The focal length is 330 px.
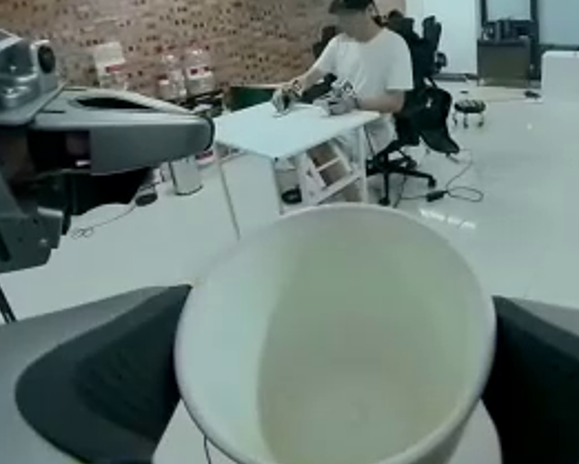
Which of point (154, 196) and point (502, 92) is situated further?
point (502, 92)

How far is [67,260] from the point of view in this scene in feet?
7.038

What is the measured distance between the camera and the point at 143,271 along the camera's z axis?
197.1 centimetres

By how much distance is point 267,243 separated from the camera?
0.108 metres

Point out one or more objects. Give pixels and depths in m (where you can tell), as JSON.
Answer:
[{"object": "cup", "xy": [336, 362]}, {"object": "seated person", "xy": [360, 61], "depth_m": 1.532}]

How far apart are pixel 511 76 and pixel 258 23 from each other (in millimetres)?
3751

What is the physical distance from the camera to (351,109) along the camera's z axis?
4.748 feet

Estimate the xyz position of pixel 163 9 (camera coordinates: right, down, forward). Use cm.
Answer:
(-125.9, -197.2, 261.3)

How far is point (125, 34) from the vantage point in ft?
8.260

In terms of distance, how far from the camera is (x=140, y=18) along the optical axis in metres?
2.533

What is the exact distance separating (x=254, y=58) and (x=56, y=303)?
300.0 cm

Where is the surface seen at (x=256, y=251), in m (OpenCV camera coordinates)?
(-0.010, 0.006, 0.107)

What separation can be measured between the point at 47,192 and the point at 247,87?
3239 millimetres

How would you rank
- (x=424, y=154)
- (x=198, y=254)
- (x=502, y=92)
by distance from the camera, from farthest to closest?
(x=502, y=92) > (x=424, y=154) > (x=198, y=254)

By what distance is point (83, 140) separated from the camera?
166 millimetres

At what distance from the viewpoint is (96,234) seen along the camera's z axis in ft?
7.853

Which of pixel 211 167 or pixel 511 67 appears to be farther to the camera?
pixel 511 67

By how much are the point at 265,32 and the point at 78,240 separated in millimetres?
2854
